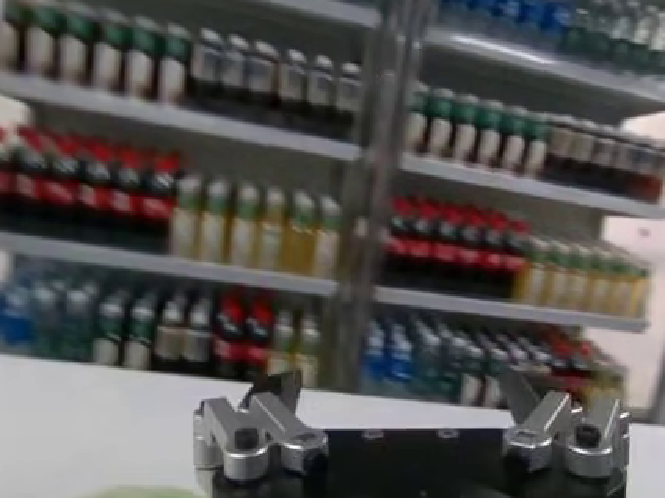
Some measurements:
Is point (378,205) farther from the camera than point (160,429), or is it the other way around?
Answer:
point (378,205)
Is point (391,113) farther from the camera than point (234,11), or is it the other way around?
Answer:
point (234,11)
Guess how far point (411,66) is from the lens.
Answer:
1.20 m
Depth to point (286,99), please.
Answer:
1.31 m
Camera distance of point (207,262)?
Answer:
1.31 m
